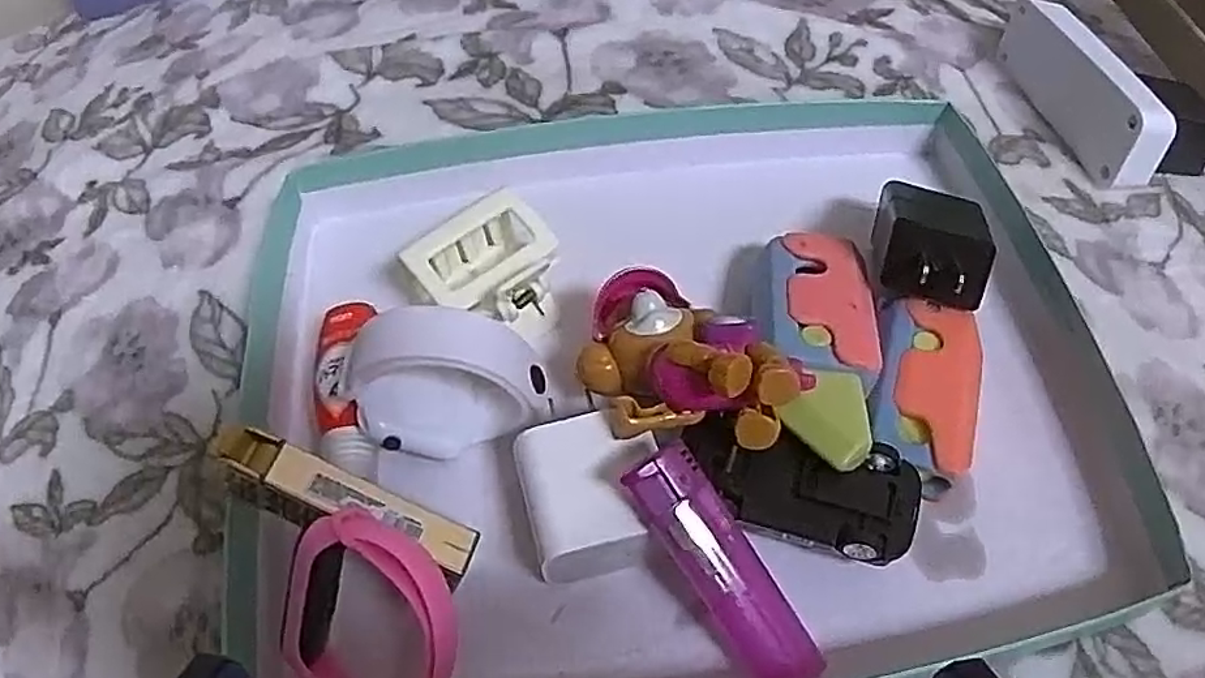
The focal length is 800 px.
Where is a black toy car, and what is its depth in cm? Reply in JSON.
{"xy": [823, 506], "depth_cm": 22.5}
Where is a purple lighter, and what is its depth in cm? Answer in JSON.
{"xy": [719, 565], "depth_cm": 21.3}
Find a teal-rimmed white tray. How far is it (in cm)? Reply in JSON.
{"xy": [1110, 421], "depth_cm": 23.7}
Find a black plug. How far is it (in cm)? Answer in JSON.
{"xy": [934, 245], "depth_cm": 25.0}
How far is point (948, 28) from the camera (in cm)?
39.5
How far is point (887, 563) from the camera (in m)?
0.238
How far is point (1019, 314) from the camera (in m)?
0.282
